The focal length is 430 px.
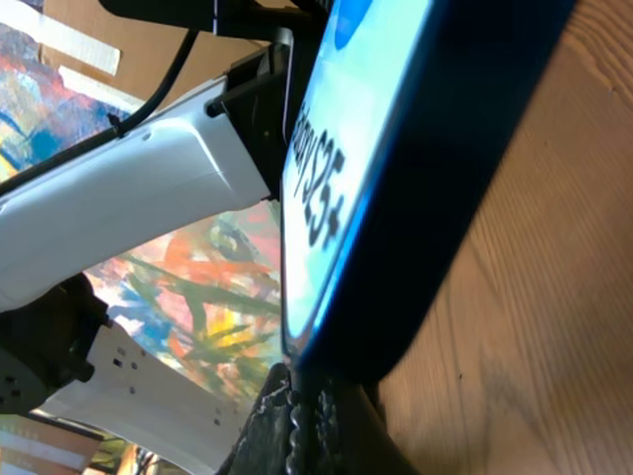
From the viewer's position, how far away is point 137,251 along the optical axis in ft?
3.525

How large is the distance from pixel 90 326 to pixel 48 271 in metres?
0.090

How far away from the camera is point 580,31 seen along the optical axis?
0.472m

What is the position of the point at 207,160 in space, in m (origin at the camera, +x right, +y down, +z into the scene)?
(-0.051, -0.036, 0.197)

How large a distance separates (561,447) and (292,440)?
1.124 feet

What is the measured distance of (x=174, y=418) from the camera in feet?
1.082

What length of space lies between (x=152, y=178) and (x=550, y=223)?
36.3cm

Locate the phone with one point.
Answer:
[356,145]

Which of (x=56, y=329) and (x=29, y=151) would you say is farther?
(x=29, y=151)

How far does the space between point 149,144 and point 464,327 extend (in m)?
0.373

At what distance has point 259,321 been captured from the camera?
1267mm

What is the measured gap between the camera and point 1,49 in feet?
2.391

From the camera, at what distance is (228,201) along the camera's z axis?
208mm

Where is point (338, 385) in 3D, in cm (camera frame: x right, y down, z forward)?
(0.4, 2.7, 7.8)

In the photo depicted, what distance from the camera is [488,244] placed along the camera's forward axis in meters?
0.471

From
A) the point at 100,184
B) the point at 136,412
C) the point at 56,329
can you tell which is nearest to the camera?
the point at 100,184

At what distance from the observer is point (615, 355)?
0.316 metres

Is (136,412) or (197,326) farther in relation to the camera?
(197,326)
